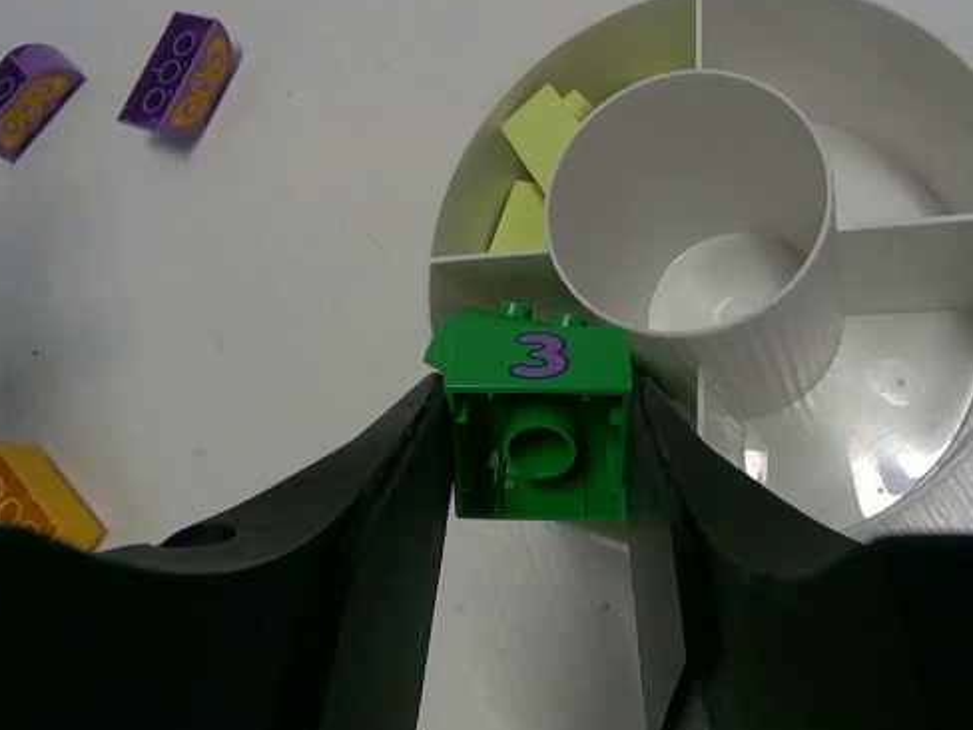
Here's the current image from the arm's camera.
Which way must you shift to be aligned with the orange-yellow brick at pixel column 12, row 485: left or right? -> Left.
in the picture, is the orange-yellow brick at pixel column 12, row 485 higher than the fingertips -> Nope.
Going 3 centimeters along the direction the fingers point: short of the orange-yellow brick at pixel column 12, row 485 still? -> Yep.
